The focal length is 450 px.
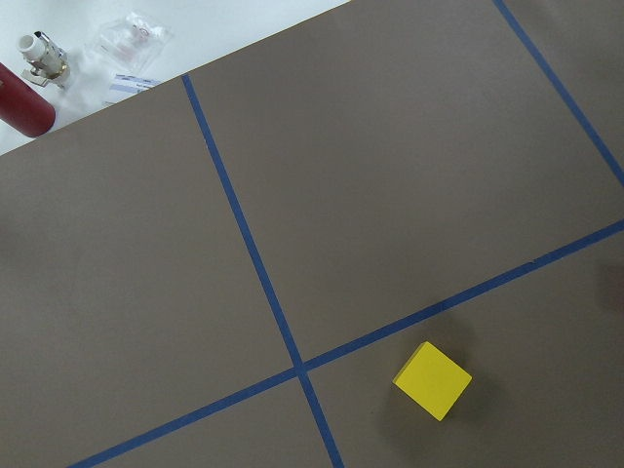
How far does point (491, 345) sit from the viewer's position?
46.0 cm

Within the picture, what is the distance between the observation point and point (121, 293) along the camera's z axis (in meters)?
0.52

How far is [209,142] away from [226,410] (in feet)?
1.02

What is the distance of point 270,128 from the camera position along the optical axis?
554 millimetres

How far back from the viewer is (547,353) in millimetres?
452

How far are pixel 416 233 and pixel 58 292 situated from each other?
0.42m

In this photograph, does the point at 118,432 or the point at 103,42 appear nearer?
the point at 118,432

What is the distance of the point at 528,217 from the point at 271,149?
302mm

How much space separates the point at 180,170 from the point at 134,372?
240 mm

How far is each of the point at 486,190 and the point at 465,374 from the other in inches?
8.13

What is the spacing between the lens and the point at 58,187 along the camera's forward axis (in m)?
0.57

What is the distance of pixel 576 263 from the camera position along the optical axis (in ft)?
1.55

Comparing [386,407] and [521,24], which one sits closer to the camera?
[386,407]

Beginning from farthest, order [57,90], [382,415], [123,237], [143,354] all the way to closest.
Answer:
[57,90], [123,237], [143,354], [382,415]

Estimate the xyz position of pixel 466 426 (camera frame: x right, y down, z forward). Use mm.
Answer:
(152, 187, 443)

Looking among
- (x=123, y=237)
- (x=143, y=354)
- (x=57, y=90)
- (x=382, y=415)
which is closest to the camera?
(x=382, y=415)

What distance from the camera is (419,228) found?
500mm

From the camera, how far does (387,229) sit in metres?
0.50

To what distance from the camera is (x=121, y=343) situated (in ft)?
1.65

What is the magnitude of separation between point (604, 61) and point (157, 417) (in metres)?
0.65

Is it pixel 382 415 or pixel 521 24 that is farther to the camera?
pixel 521 24

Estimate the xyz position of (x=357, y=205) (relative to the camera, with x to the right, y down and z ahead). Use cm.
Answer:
(5.2, -3.5, 51.6)

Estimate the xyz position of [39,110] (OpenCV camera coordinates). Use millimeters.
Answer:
(-420, -193, 695)
